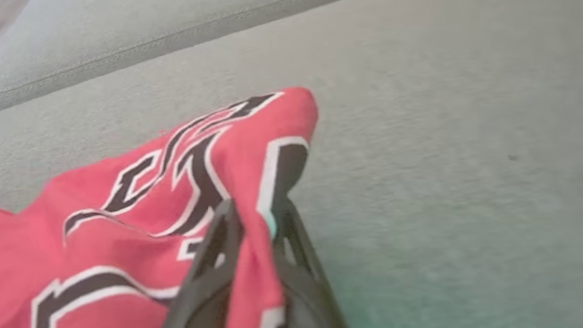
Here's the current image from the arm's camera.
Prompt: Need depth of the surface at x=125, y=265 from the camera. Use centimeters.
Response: 9.7

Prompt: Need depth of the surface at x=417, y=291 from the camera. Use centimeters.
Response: 14.5

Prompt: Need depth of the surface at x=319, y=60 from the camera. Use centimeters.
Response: 27.8

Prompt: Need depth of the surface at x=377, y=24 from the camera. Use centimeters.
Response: 30.9

